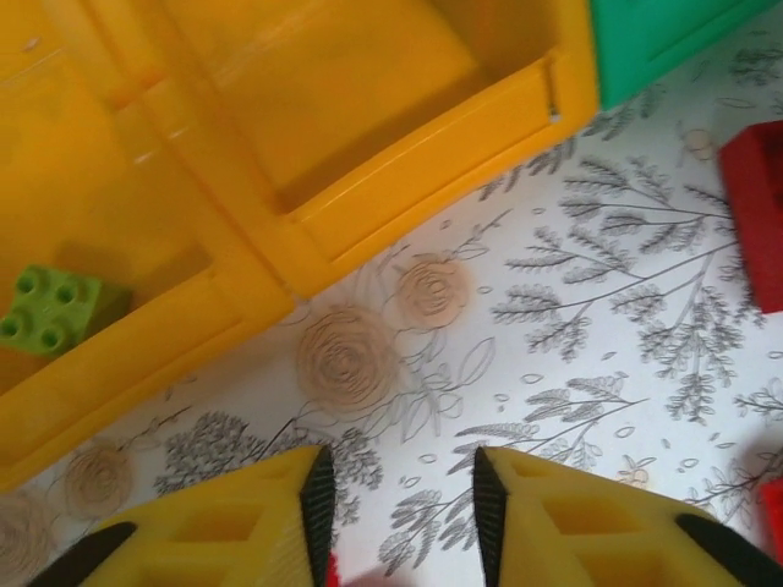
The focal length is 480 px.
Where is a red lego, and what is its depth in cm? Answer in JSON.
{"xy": [751, 158], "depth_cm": 16.3}
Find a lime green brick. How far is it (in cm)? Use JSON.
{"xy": [61, 308], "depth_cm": 17.0}
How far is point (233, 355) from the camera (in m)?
0.19
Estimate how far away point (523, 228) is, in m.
0.18
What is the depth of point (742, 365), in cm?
16.9
